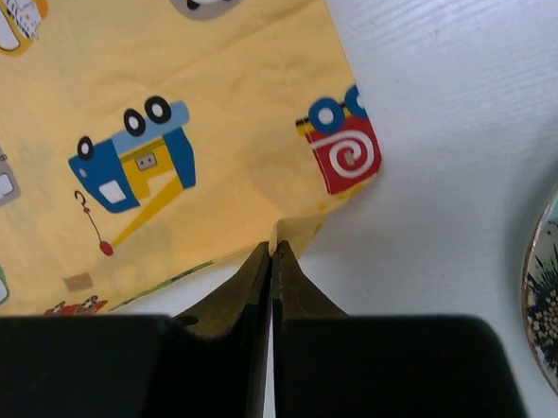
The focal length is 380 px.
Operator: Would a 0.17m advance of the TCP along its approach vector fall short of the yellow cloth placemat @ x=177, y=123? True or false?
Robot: false
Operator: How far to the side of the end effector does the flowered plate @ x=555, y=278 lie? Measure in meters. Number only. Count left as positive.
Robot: -0.120
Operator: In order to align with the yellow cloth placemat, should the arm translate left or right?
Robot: left
